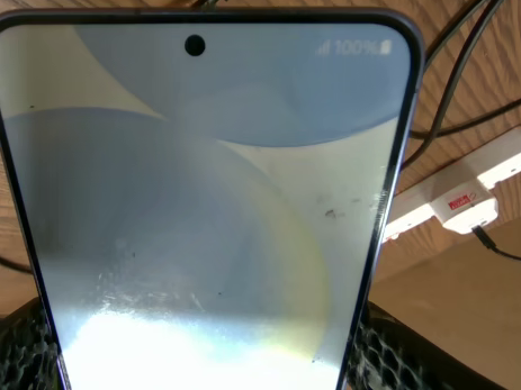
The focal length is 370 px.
If a line-scan sensor read this frame column by column starting from the right edge, which would it capture first, the phone or the white elongated power strip?
the white elongated power strip
If this photo were mirrored horizontally, on which side of the white elongated power strip would the gripper appear, right or left?
right
